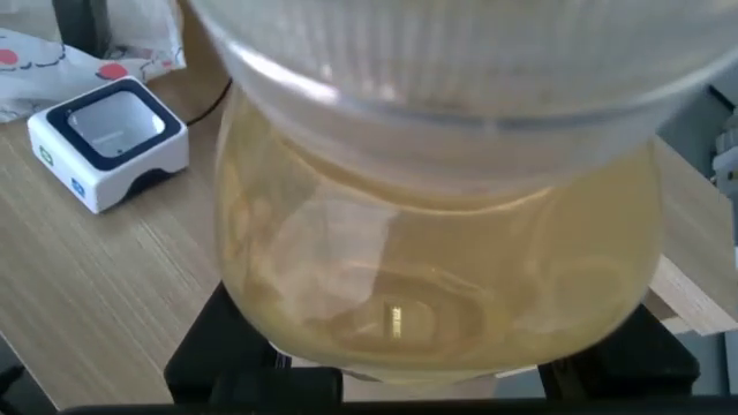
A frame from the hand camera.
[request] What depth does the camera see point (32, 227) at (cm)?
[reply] It's roughly 34.3 centimeters from the lens.
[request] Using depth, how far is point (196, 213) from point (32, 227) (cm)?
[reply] I get 14.0 centimeters.
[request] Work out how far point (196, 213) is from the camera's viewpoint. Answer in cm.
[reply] Its depth is about 41.7 centimeters.
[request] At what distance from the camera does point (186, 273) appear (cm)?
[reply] Depth: 37.9 centimeters.
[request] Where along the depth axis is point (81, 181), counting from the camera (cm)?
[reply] Somewhere near 34.3 centimeters.
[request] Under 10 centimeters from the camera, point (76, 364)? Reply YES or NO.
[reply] NO.
